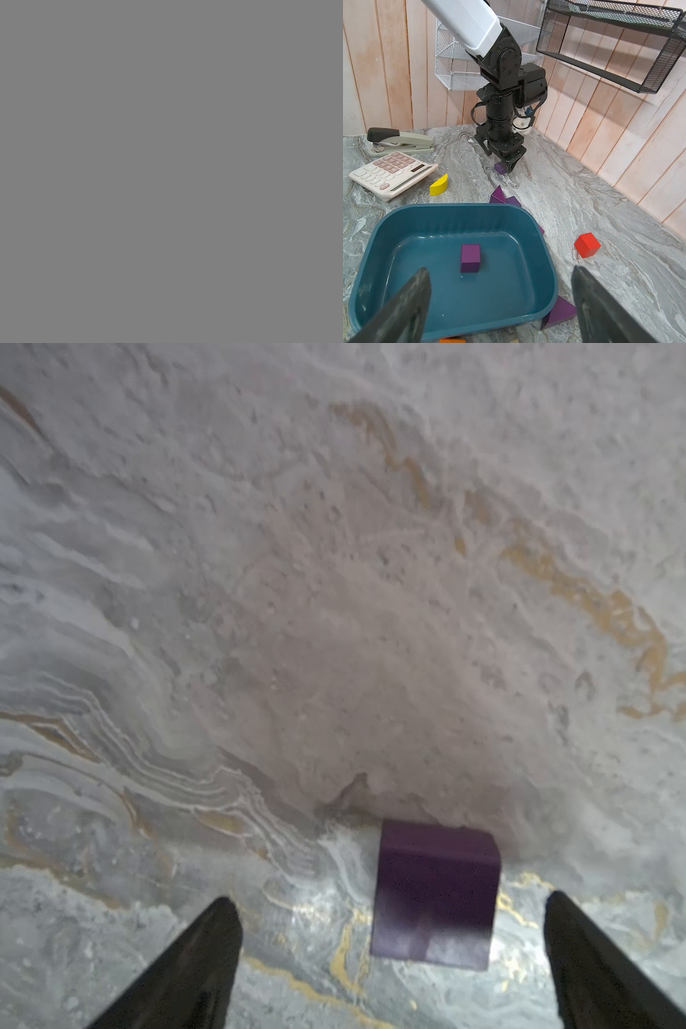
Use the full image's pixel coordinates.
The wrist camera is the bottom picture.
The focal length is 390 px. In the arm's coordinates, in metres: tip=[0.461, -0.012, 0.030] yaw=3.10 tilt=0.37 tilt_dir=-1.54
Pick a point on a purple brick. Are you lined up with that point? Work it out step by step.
Purple brick: pixel (433, 898)
Spot straight below the gripper: (392, 910)
Gap right in the image ≈ 0.010 m
Gap up in the image ≈ 0.005 m
Image right, in the arm's axes = (cos(yaw), sin(yaw)) = (cos(3.10), sin(3.10)) = (-0.999, 0.042)
Image up, in the arm's axes = (-sin(yaw), cos(yaw)) = (-0.042, -0.999)
Move = gap right * image right + gap up * image up = 0.010 * (-0.999, 0.042) + 0.005 * (-0.042, -0.999) = (-0.010, -0.005) m
Goal = tip + move = (0.461, -0.012) + (-0.010, -0.005) = (0.451, -0.017) m
Length of the move = sqrt((-0.010)^2 + (-0.005)^2) = 0.011 m
Lined up (within 0.02 m)? 0.011 < 0.02, so yes
